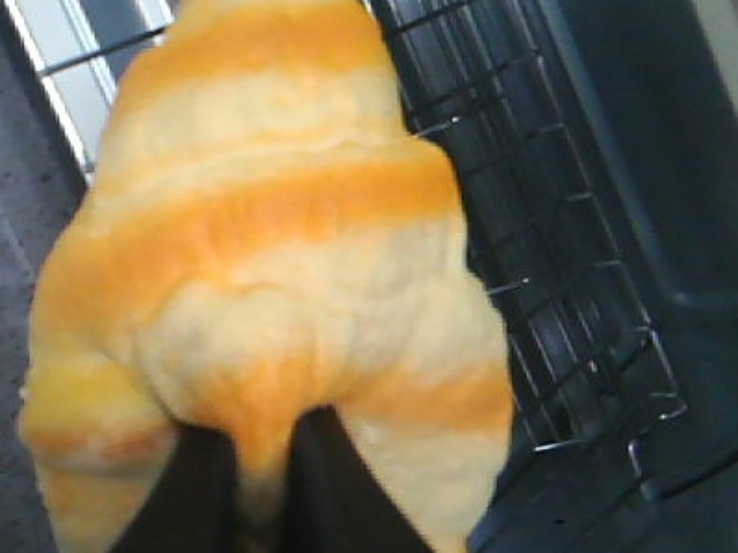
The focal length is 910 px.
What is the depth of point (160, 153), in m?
0.124
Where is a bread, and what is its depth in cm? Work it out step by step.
Location: (254, 268)
Opposite edges: (27, 387), (464, 239)
Size in pixels = sqrt((464 - 27)^2 + (387 - 239)^2) = 461 px
True size: about 6.3 cm
Distance = focal length * true size / size in pixels = 910 * 6.3 / 461 = 12.4 cm
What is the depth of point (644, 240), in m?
0.383
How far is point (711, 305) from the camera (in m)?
0.371
